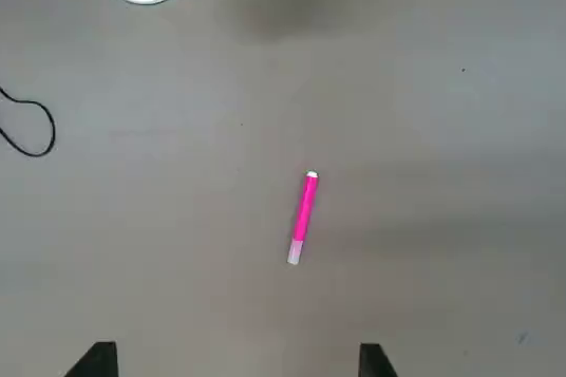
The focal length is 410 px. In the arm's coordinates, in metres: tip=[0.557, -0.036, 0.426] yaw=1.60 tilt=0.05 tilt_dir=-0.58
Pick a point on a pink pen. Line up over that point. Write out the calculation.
Pink pen: pixel (310, 176)
Spot straight below the gripper: (269, 203)
Gap right in the image ~ 0.056 m
Gap up in the image ~ 0.037 m
Image right, in the arm's axes = (cos(yaw), sin(yaw)) = (cos(1.60), sin(1.60)) = (-0.029, 1.000)
Image up, in the arm's axes = (-sin(yaw), cos(yaw)) = (-1.000, -0.029)
Move = gap right * image right + gap up * image up = 0.056 * (-0.029, 1.000) + 0.037 * (-1.000, -0.029) = (-0.039, 0.055) m
New position = tip + move = (0.557, -0.036) + (-0.039, 0.055) = (0.518, 0.019) m
Distance to move = sqrt((-0.039)**2 + 0.055**2) = 0.067 m
Lined up to begin with (within 0.02 m)? 0.067 >= 0.02, so no
